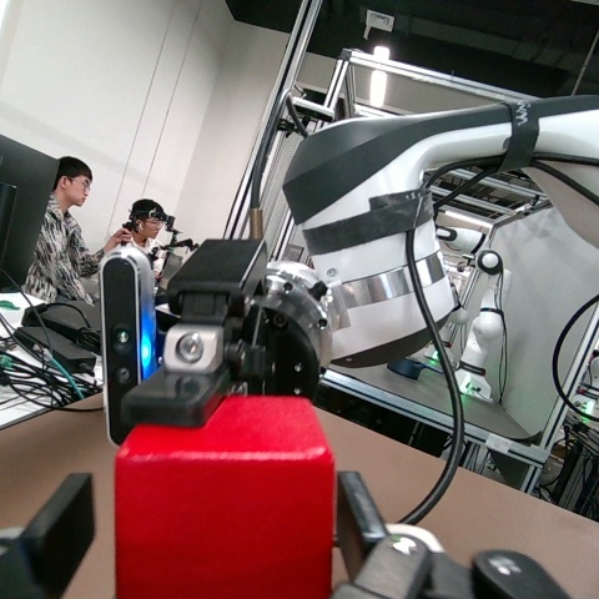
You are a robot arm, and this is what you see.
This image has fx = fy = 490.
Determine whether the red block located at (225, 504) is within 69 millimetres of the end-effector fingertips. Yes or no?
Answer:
yes
